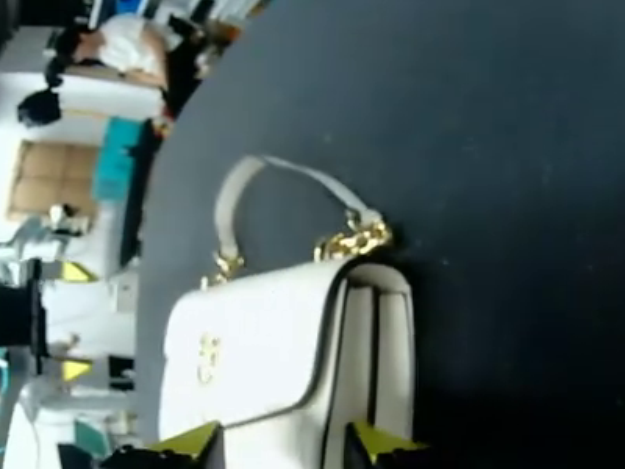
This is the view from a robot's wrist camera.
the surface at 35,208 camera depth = 2.25 metres.
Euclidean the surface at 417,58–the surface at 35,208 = 3.30 metres.
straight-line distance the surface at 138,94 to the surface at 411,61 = 3.58 metres.
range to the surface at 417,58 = 0.16 metres.
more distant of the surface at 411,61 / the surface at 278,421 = The surface at 411,61.
